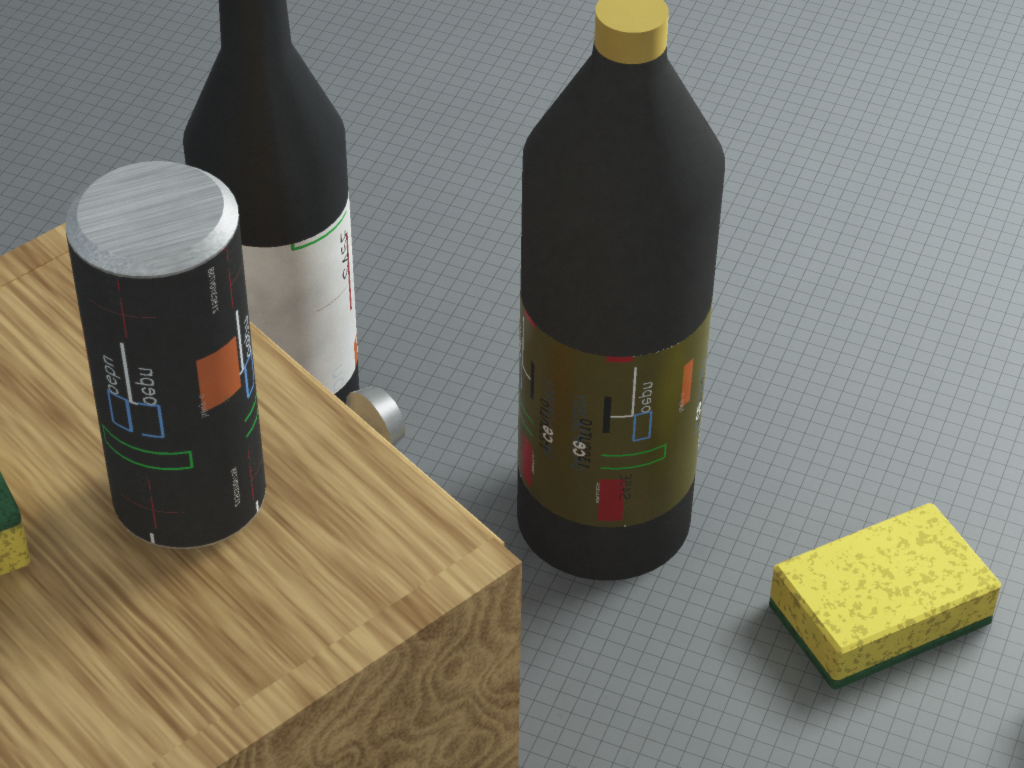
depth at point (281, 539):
79 centimetres.
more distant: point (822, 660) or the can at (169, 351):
Point (822, 660).
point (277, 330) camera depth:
112 centimetres.
